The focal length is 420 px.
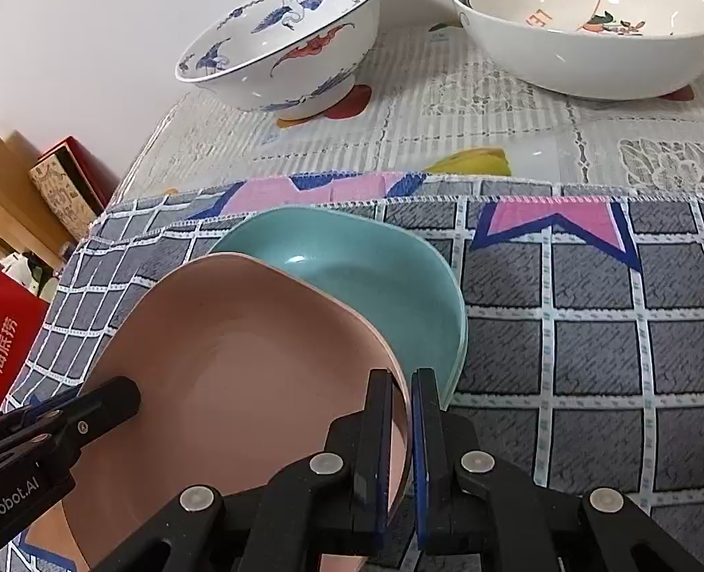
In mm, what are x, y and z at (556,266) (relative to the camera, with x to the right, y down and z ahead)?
(91, -9, 169)

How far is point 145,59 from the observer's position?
428mm

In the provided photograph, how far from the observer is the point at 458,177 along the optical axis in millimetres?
206

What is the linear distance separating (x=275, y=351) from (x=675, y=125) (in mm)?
247

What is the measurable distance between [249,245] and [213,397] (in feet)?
0.263

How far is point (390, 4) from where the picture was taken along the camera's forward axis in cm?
32.9

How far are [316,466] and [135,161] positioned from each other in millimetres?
432

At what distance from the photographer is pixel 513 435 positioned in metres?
0.143

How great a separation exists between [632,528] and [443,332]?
0.374ft

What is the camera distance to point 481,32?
201mm

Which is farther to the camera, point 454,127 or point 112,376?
point 454,127

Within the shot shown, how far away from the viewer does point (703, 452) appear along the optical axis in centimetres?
10.6

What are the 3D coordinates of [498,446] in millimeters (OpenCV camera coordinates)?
(55, 62, 143)

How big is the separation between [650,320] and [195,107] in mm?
452

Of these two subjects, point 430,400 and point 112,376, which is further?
point 112,376

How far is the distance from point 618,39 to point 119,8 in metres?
0.520

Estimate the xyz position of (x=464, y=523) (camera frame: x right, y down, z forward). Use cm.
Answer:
(1.9, 4.4, 6.5)

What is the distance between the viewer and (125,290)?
0.251 metres

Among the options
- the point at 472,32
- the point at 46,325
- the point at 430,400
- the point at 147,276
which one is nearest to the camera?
the point at 430,400

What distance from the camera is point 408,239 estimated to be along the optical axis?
17.3 centimetres

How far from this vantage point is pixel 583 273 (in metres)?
0.163

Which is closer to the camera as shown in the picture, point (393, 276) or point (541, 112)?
point (393, 276)

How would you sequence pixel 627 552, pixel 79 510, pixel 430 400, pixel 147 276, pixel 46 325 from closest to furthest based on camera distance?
pixel 627 552
pixel 430 400
pixel 79 510
pixel 147 276
pixel 46 325
